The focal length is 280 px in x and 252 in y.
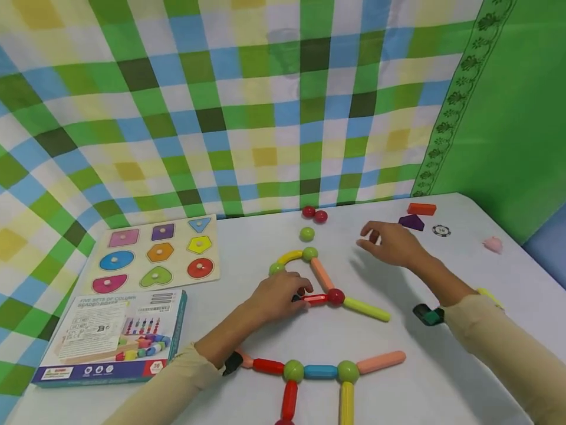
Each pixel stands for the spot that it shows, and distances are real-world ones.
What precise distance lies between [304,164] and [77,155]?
0.492 metres

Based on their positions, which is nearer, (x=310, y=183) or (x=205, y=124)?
(x=205, y=124)

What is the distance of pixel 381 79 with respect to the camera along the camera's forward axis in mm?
540

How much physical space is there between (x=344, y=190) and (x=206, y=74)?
0.440 meters

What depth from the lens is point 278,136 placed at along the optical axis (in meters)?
0.580

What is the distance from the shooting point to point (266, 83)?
1.615ft

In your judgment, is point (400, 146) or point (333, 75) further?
point (400, 146)

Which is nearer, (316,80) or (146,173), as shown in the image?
(316,80)

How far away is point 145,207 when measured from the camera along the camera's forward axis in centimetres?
70.0

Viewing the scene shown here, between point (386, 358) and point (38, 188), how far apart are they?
0.735 m

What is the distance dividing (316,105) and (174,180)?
0.374 metres

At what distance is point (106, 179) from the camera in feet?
2.035

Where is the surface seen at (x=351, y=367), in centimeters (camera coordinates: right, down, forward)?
(10.9, 27.4, 44.6)

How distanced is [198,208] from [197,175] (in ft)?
0.397

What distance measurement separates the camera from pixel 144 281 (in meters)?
0.596

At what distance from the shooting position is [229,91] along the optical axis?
1.656 ft

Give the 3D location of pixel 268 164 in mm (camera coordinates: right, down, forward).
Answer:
(-34, -123, 636)

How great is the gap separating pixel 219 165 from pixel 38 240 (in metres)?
0.406

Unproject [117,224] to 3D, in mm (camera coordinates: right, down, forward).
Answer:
(-439, 34, 713)

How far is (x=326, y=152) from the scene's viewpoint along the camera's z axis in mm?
640

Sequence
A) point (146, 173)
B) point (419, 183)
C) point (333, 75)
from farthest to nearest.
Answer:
point (419, 183) > point (146, 173) > point (333, 75)

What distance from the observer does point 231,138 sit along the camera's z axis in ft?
1.925

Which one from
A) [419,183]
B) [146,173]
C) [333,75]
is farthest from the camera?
[419,183]
